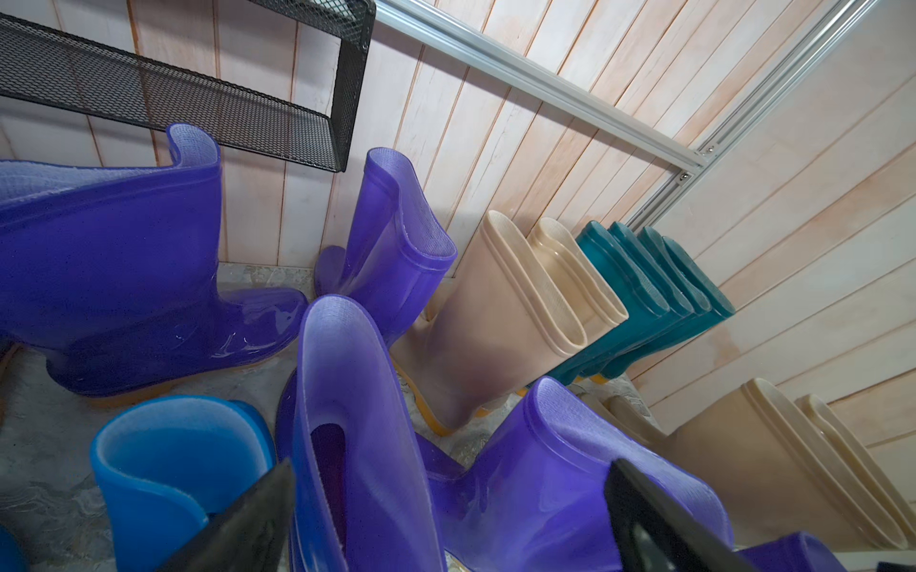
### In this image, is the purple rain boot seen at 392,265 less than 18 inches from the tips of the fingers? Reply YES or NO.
YES

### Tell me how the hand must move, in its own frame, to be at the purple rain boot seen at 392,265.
left 2.0 inches, down 0.8 inches, forward 8.1 inches

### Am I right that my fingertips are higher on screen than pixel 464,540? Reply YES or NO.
YES

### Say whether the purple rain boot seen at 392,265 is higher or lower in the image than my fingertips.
higher

